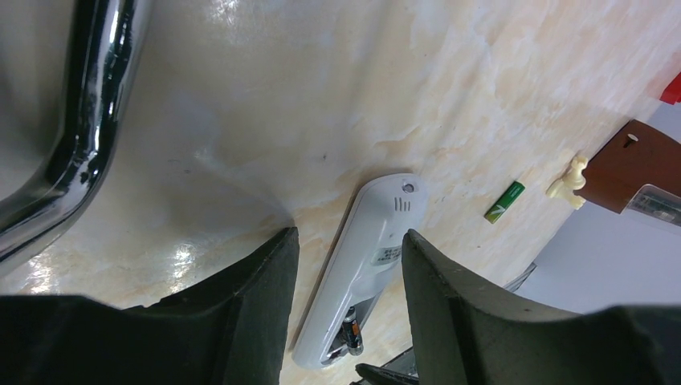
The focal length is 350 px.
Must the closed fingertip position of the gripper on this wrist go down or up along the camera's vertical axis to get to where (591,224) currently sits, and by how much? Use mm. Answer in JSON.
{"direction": "down", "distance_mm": 47}

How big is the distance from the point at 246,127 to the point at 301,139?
0.02 m

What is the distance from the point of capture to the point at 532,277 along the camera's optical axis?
80.4cm

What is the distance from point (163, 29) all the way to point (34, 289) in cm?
7.9

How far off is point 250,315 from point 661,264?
2.690ft

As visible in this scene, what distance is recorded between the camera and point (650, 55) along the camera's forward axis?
1.137 ft

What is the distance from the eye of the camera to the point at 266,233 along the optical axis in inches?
5.54

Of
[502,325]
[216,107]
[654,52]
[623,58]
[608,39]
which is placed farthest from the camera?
[654,52]

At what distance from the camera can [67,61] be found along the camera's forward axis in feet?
0.22

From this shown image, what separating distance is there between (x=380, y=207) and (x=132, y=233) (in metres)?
0.10

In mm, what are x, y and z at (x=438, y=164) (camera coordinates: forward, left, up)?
(198, -52, 16)

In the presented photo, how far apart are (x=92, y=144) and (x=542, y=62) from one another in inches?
8.88

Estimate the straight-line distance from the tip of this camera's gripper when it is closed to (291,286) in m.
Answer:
0.03

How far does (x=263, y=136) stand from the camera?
11.2 centimetres

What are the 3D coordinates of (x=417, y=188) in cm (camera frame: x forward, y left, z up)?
(16.8, -3.4, 0.2)

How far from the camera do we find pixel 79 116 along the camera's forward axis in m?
0.07

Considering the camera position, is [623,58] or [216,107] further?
[623,58]

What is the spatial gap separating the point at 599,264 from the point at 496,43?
731mm

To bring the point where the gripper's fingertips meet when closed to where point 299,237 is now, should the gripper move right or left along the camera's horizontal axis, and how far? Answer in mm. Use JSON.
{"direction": "left", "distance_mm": 21}

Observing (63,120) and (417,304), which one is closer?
(63,120)

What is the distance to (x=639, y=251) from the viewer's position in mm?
650

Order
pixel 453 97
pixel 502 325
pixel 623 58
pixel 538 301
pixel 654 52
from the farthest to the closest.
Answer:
pixel 538 301 → pixel 654 52 → pixel 623 58 → pixel 453 97 → pixel 502 325

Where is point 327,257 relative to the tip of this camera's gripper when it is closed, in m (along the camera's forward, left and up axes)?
(0.034, 0.010, -0.015)

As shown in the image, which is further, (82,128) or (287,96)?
(287,96)

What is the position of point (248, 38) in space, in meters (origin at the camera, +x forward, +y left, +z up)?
(0.090, 0.025, 0.040)

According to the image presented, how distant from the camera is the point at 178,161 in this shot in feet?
0.32

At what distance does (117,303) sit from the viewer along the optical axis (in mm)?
115
